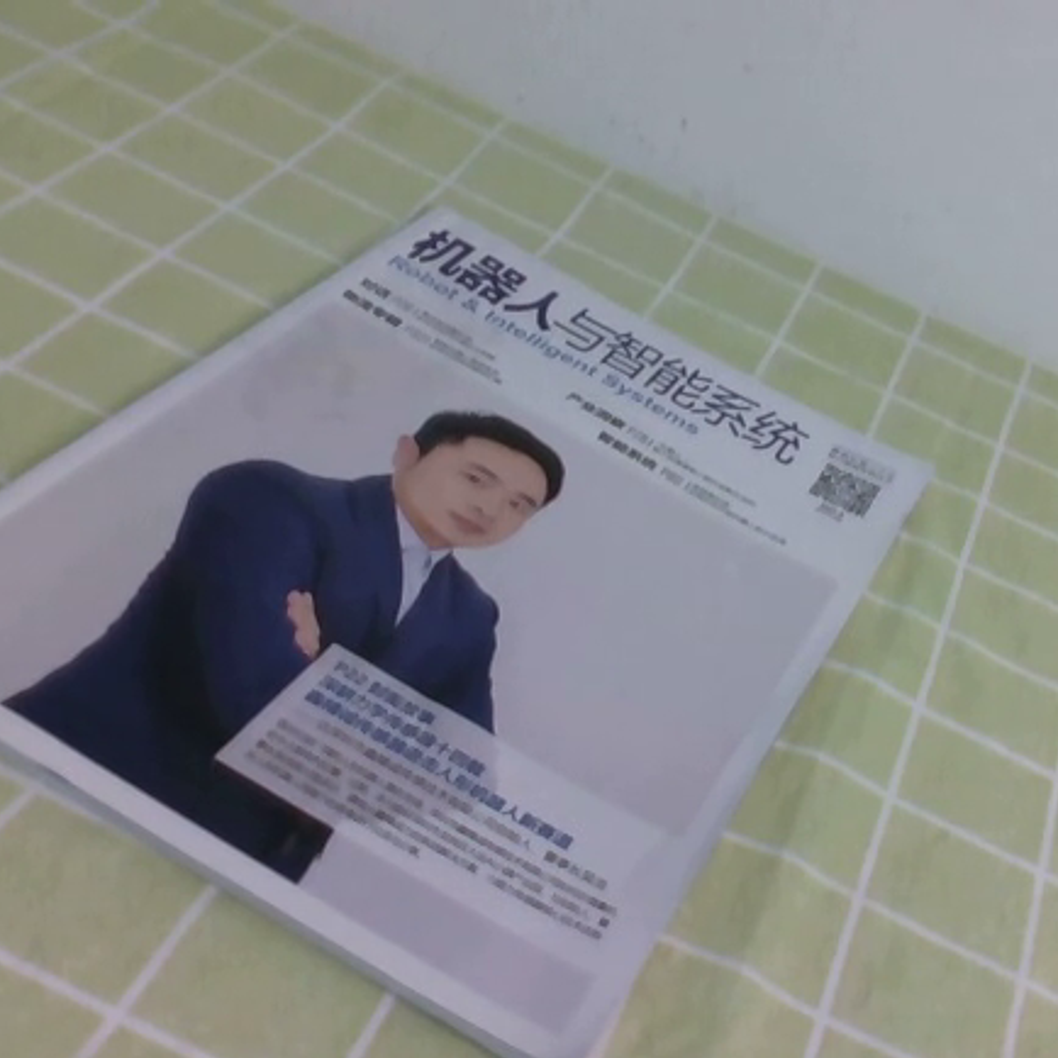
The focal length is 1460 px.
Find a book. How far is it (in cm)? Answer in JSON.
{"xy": [430, 615], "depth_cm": 42.0}
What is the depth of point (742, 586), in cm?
47.0
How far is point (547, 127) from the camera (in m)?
0.633
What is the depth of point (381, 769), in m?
0.378
